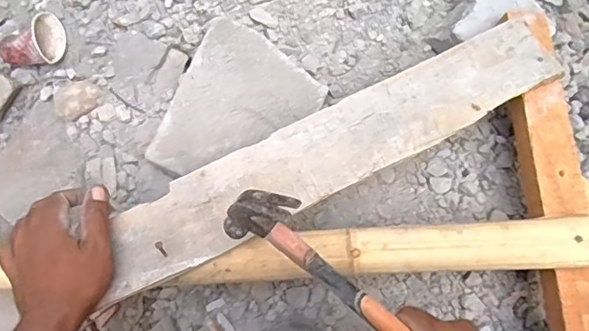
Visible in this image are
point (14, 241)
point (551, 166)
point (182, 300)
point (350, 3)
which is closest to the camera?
point (14, 241)

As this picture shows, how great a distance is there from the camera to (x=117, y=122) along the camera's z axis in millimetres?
769

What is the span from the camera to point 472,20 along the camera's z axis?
71.2 centimetres

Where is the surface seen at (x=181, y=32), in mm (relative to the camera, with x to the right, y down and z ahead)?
(-177, -207, 763)

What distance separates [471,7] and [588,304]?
0.433m

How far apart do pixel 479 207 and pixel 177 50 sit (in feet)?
1.643

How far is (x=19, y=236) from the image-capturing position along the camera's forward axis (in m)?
0.512

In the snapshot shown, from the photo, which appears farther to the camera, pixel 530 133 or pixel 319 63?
pixel 319 63

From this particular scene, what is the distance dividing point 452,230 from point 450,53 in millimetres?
234

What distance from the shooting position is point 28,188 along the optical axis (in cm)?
74.7

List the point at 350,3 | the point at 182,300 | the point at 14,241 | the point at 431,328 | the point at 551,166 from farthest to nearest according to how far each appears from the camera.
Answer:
the point at 350,3 → the point at 182,300 → the point at 551,166 → the point at 14,241 → the point at 431,328

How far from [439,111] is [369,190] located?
0.501 ft

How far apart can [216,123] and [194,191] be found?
6.07 inches

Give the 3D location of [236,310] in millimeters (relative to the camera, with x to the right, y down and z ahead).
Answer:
(-79, 197, 678)

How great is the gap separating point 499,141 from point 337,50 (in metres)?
0.274

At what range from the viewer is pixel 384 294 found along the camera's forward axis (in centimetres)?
65.9

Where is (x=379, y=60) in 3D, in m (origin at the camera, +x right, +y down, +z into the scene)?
(0.131, -0.162, 0.756)

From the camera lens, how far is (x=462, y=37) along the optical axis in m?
0.713

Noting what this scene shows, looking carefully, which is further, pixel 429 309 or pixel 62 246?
pixel 429 309

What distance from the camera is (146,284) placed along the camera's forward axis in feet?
1.726

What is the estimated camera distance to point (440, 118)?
609 millimetres

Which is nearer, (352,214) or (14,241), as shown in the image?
(14,241)

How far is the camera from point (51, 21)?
0.811 meters
